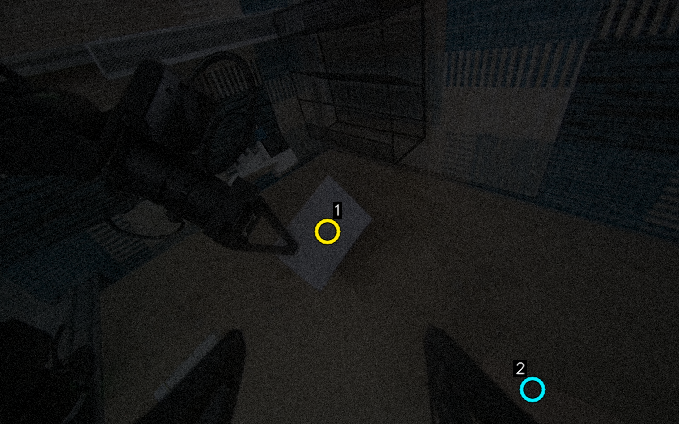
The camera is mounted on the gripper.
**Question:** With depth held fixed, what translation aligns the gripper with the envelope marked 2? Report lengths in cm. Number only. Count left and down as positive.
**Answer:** -21.8, 19.5

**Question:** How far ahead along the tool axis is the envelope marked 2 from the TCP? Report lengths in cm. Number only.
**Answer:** 8.6

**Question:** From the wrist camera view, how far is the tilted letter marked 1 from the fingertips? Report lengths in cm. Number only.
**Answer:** 22.6

